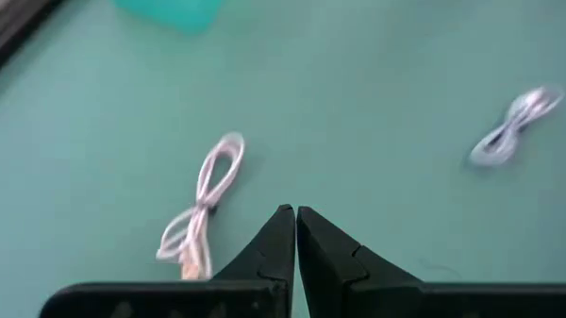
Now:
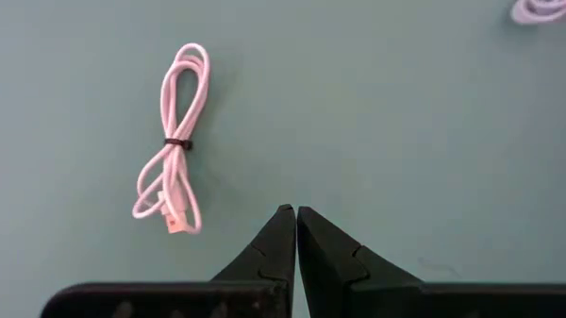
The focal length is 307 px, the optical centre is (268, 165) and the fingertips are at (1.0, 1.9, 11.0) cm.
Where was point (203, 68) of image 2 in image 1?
[239, 152]
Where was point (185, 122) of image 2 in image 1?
[215, 191]
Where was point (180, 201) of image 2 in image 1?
[197, 252]
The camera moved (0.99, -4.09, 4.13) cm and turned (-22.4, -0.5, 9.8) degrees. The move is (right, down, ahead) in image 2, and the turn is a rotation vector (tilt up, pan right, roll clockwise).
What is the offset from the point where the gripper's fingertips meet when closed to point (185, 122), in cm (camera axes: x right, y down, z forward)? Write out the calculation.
Same point in image 1: (215, 191)
Lens distortion: small
Corrected for the turn = (215, 191) rotated by (22.4, 0.5, -9.8) degrees = (211, 78)
Disparity in y = 78 - 122 = -44 px
Pixels from centre = 78 - 165 = -87 px
Depth = (focal length · move down - pixels from centre · move ahead) / disparity = (307 · (-4.09) - (-87) · 4.13) / (-44) = (-1255.63 - (-359.31)) / (-44) = -896.32 / (-44) = 20.4 cm
Right of the camera = (x - centre x) · depth / focal length = (185 - 268) · 20.4 / 307 = -5.5 cm
Down from the camera = (y - centre y) · depth / focal length = (122 - 165) · 20.4 / 307 = -2.9 cm
Offset = (right, down, depth) - fingertips = (-5.5, -2.9, 20.4) - (1.0, 1.9, 11.0) = (-6.5, -4.8, 9.4) cm
If I closed now, would that point be between the fingertips? no
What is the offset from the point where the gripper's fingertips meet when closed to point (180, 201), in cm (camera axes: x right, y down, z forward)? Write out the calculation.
Same point in image 1: (197, 252)
Lens distortion: small
Corrected for the turn = (197, 252) rotated by (22.4, 0.5, -9.8) degrees = (208, 140)
Disparity in y = 140 - 201 = -61 px
Pixels from centre = 140 - 165 = -25 px
Depth = (focal length · move down - pixels from centre · move ahead) / disparity = (307 · (-4.09) - (-25) · 4.13) / (-61) = (-1255.63 - (-103.25)) / (-61) = -1152.38 / (-61) = 18.9 cm
Right of the camera = (x - centre x) · depth / focal length = (180 - 268) · 18.9 / 307 = -5.4 cm
Down from the camera = (y - centre y) · depth / focal length = (201 - 165) · 18.9 / 307 = 2.2 cm
Offset = (right, down, depth) - fingertips = (-5.4, 2.2, 18.9) - (1.0, 1.9, 11.0) = (-6.4, 0.3, 7.9) cm
If I closed now, would that point be between the fingertips? no
